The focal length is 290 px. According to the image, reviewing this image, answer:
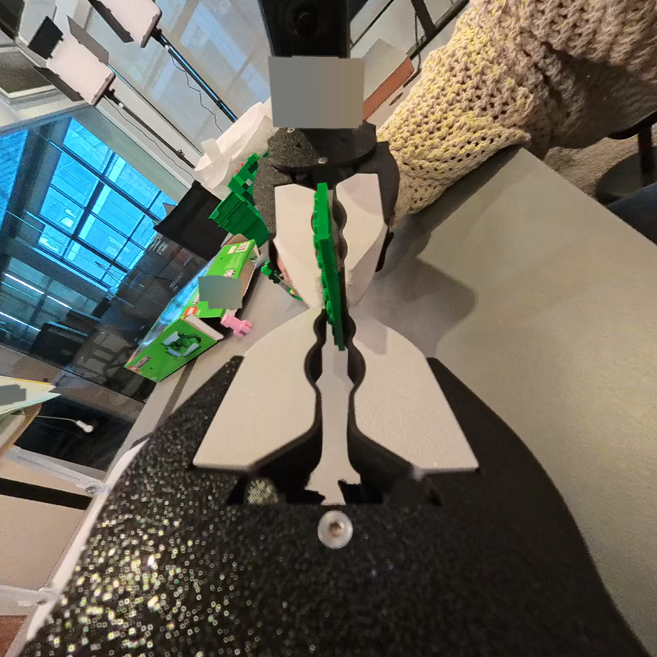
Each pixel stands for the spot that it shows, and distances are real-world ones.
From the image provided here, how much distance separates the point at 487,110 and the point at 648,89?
114 mm

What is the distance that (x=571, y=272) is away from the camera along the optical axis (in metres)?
0.153

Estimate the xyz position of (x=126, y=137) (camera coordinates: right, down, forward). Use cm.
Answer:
(-250.7, -238.1, 364.2)

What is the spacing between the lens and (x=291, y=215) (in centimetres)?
17.0

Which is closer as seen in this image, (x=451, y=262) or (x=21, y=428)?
(x=451, y=262)

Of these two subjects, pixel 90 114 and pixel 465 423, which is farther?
pixel 90 114

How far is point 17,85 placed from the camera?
2810 mm

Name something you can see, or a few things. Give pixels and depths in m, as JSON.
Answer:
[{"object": "green Lego plate", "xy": [329, 255], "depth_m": 0.095}, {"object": "green Lego box", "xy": [175, 340], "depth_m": 0.528}, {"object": "grey table", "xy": [526, 321], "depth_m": 0.155}]

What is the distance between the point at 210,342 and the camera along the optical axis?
1.700ft

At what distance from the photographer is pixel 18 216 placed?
13.186ft

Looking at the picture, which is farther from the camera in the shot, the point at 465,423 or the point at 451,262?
the point at 451,262

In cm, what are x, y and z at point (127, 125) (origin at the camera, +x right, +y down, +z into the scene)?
(-240.5, -243.7, 350.7)

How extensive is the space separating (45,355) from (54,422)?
1.082m

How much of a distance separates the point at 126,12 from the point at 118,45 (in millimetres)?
2713

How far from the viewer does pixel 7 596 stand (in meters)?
0.316

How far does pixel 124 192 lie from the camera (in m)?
4.232

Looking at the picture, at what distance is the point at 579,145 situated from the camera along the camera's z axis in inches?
10.84

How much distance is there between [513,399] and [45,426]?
4.384 m
